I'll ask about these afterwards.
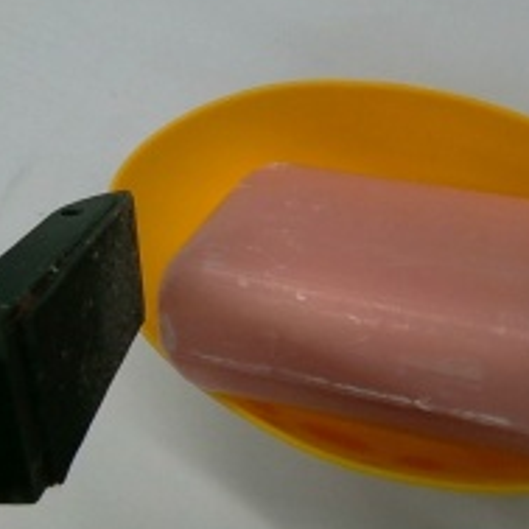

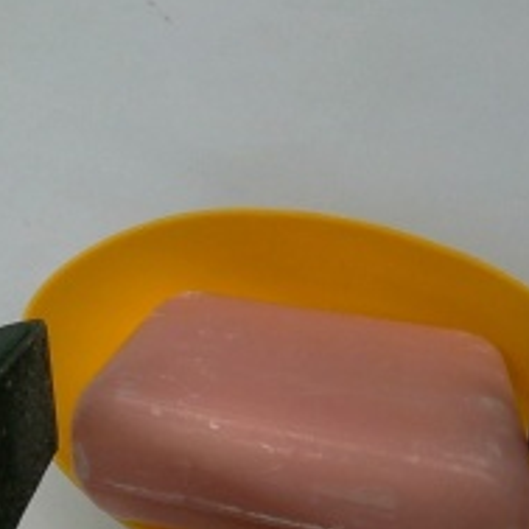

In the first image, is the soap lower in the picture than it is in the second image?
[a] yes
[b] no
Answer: b
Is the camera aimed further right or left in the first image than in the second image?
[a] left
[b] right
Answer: a
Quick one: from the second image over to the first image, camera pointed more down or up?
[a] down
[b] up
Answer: a
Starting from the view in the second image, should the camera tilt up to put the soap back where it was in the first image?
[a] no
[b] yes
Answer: a
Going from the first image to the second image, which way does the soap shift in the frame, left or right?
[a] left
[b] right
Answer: a
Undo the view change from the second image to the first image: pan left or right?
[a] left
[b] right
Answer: b
